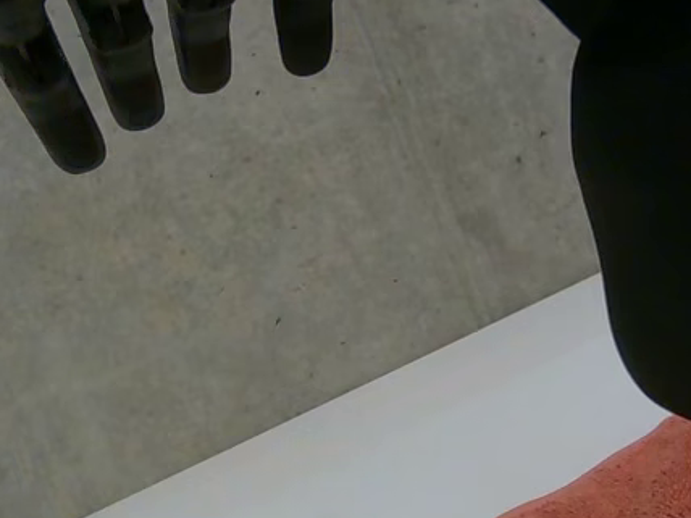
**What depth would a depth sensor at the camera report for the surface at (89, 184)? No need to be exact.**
around 24 inches

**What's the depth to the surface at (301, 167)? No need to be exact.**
around 26 inches

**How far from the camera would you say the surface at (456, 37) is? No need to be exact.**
around 27 inches

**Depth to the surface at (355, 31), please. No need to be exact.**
around 26 inches

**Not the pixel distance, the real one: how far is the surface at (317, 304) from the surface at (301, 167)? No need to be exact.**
around 6 inches

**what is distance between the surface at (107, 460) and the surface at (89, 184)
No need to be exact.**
around 11 inches

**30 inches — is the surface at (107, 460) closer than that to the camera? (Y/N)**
Y

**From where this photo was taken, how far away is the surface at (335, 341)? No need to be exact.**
around 26 inches

